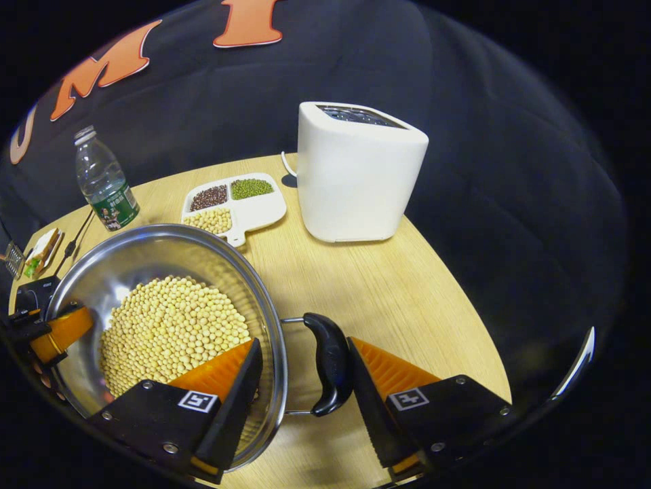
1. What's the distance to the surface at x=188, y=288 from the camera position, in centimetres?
18 centimeters.
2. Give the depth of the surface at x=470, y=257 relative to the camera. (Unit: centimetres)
63 centimeters.
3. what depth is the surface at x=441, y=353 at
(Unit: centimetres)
17 centimeters.
